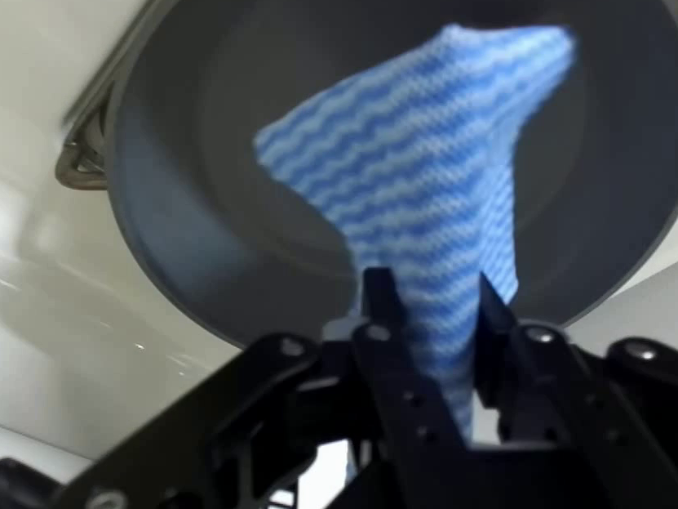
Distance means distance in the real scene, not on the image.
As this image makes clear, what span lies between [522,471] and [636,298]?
1.022 feet

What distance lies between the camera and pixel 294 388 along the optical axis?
0.112m

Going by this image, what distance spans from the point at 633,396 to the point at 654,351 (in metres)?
0.011

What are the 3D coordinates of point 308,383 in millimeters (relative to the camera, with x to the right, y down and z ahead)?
(-6, 25, 117)

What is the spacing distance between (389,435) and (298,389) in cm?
2.9

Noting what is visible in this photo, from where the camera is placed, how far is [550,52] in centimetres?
14.0

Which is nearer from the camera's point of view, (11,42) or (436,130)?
(436,130)

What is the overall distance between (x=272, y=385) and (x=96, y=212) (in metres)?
0.248

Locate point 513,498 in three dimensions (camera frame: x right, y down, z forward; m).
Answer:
(0.024, 0.034, 0.086)

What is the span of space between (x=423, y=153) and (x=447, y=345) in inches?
1.92

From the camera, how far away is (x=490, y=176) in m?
0.150

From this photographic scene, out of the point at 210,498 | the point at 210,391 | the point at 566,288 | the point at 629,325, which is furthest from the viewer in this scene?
the point at 629,325

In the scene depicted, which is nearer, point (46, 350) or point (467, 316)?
point (467, 316)

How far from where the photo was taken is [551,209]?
26.1 cm

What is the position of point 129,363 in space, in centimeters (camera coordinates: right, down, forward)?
(-14.2, 7.3, 40.0)

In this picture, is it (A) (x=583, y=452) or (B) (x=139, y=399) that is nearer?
(A) (x=583, y=452)

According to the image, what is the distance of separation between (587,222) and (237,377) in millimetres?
193

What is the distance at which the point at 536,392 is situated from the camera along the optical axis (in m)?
0.108

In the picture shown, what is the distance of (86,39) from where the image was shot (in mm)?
253

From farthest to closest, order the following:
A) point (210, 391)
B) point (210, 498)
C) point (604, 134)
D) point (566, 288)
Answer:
point (566, 288) > point (604, 134) > point (210, 391) > point (210, 498)

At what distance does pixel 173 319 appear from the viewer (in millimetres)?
379

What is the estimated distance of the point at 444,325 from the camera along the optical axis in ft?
0.506

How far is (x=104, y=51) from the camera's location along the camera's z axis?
0.258 meters
